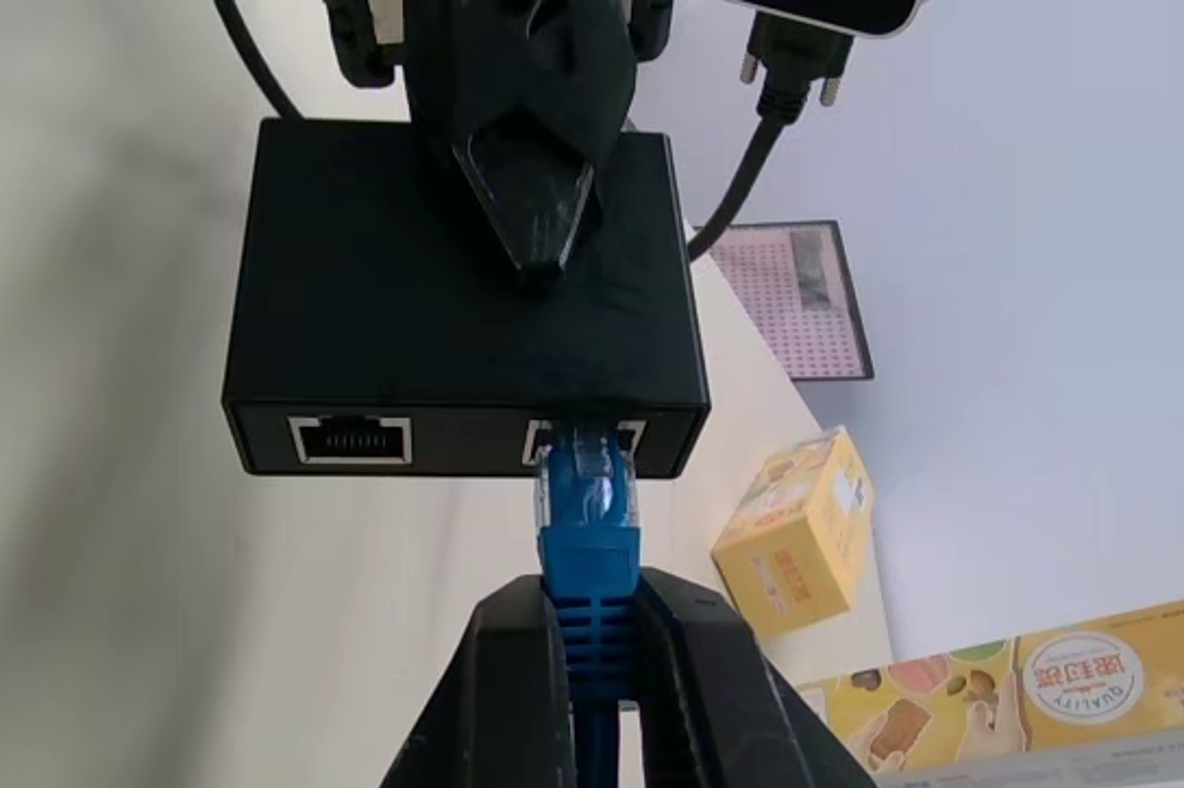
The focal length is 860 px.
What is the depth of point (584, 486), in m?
0.10
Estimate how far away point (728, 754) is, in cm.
6.4
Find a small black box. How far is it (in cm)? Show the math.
Position in the image: (390, 349)
Opposite edges: (239, 296), (694, 301)
Size in the image = sqrt((694 - 239)^2 + (301 - 296)^2) = 455 px
Physical size: about 5.7 cm
Depth = focal length * physical size / size in the image = 860 * 5.7 / 455 = 10.8 cm
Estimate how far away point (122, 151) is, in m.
0.24
